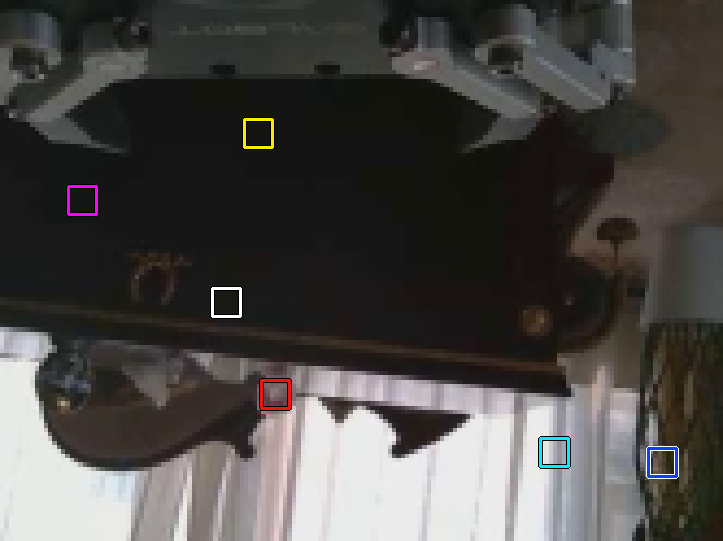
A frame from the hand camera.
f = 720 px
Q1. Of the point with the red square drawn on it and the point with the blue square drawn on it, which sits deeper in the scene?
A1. The point with the blue square drawn on it

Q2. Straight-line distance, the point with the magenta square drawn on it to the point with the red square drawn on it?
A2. ~417 millimetres

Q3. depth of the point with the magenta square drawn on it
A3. ~1031 millimetres

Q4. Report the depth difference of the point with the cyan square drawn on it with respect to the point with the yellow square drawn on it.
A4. ~2008 millimetres

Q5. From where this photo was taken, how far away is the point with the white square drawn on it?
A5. ~973 millimetres

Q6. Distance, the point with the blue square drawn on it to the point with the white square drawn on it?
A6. ~2188 millimetres

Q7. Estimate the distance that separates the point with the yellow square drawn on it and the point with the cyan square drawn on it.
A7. ~2446 millimetres

